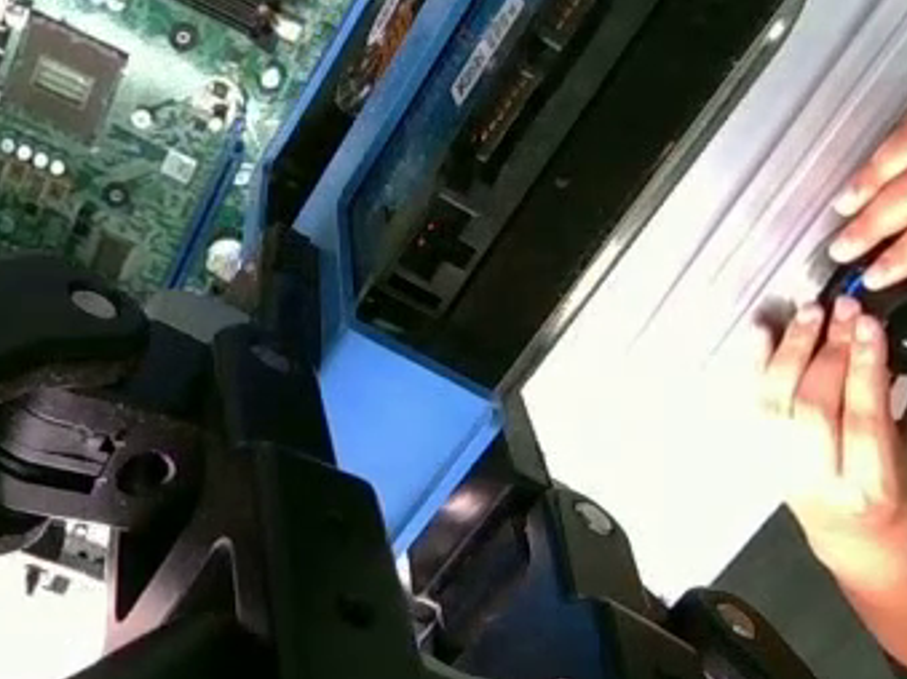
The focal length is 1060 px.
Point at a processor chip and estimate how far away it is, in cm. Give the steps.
Location: (62, 78)
Edge pixels: (16, 59), (111, 97)
Size in pixels = √((111 − 16)² + (97 − 59)²) = 102 px
Physical size ≈ 4.0 cm
Distance = focal length × physical size ÷ size in pixels = 1060 × 4.0 ÷ 102 = 41.6 cm
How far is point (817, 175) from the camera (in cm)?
48.8
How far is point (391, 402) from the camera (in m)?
0.14
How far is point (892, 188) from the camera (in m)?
0.46
